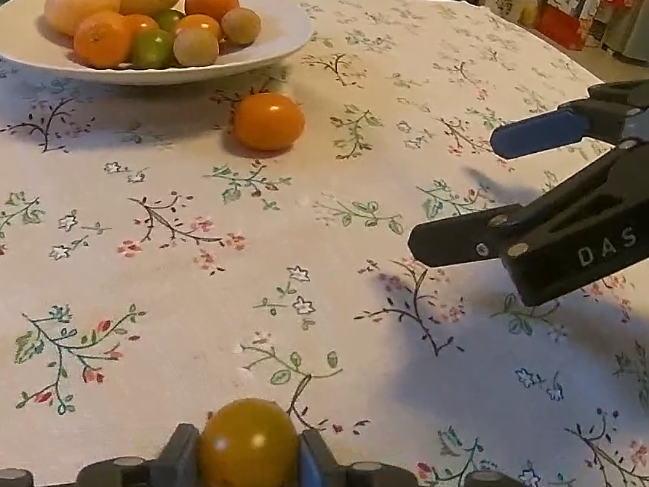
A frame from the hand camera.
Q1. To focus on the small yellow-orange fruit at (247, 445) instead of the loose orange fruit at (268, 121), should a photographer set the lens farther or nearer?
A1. nearer

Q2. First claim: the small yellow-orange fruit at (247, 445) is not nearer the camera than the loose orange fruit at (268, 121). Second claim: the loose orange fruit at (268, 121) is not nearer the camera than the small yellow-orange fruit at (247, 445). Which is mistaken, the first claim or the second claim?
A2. the first claim

